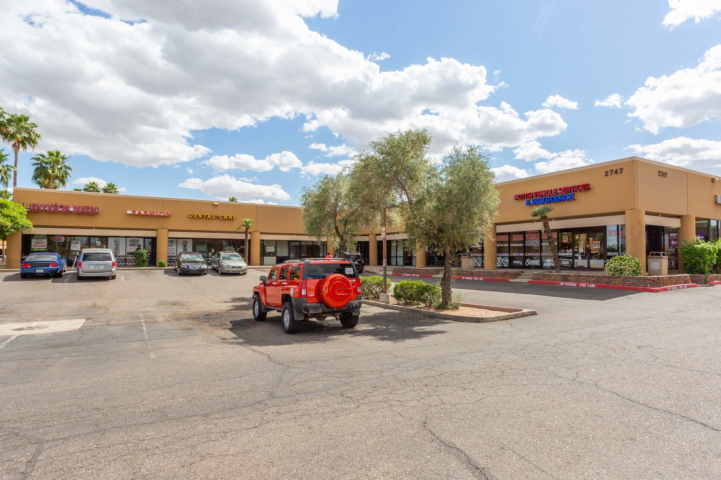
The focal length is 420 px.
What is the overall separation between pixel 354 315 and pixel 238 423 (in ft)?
22.0

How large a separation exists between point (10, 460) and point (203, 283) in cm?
2128

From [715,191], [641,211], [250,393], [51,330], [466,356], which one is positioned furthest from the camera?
[715,191]

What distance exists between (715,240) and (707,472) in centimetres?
3076

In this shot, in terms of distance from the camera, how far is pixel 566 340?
9.01 meters

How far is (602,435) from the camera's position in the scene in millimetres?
4168

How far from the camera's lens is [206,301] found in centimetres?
1788

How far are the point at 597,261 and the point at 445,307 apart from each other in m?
15.3

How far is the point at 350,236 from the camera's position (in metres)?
21.8

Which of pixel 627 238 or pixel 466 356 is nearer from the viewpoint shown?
pixel 466 356

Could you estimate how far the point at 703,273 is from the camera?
21.5 metres

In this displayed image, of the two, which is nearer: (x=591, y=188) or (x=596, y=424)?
(x=596, y=424)

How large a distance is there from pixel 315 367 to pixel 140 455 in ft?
11.1

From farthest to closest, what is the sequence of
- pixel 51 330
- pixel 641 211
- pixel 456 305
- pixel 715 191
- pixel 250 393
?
1. pixel 715 191
2. pixel 641 211
3. pixel 456 305
4. pixel 51 330
5. pixel 250 393

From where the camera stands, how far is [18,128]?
3932 centimetres

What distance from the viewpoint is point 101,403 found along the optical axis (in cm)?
546

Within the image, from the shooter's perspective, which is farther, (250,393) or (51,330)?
(51,330)

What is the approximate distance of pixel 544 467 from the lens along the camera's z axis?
355cm

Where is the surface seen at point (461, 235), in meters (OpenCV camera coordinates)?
(3.28, -0.13, 13.66)

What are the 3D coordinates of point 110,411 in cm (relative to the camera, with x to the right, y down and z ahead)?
(-296, 204, 515)

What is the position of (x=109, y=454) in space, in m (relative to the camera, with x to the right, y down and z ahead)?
(-2.30, 1.98, 3.98)

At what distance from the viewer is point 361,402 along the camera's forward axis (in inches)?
207

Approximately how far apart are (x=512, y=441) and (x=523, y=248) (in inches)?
1037
